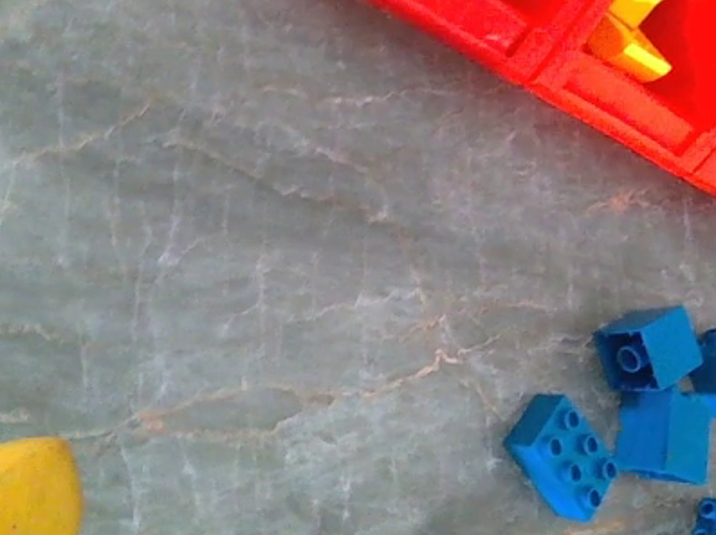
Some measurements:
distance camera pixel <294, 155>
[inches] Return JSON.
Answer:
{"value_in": 11.5}
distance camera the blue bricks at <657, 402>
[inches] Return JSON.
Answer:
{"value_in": 13.5}
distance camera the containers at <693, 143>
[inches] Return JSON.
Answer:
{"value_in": 14.1}
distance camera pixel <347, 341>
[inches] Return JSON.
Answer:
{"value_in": 11.5}
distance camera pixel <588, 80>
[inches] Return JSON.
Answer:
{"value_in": 12.9}
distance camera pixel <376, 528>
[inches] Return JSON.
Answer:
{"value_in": 11.3}
